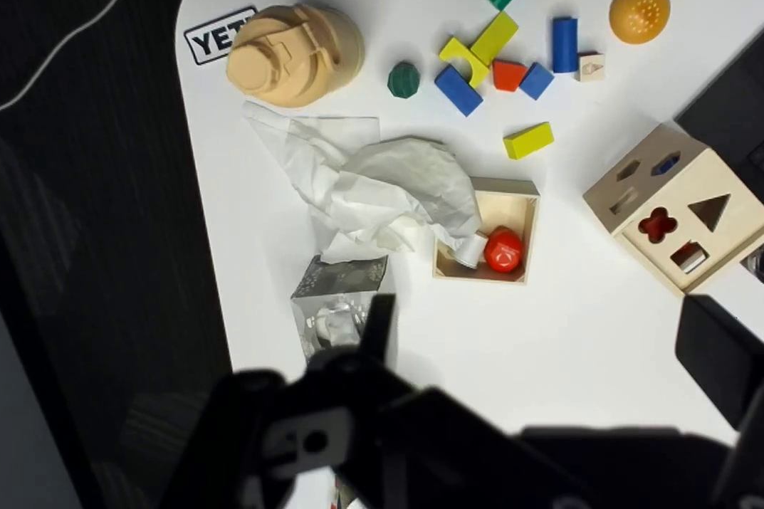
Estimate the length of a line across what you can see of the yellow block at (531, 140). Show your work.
True span ≈ 6.4 cm
Opposite edges: (506, 150), (552, 132)
Span in the image = √((552 − 506)² + (150 − 132)²) = 49 px
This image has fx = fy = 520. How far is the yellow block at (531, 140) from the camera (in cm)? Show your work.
Depth = focal length × true span / span in the image = 520 × 6.4 / 49 = 67.9 cm
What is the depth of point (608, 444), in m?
0.093
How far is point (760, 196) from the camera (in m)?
0.713
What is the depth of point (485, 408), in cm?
88.7
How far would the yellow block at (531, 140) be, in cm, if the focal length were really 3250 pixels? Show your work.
Depth = focal length × true span / span in the image = 3250 × 6.4 / 49 = 424.5 cm
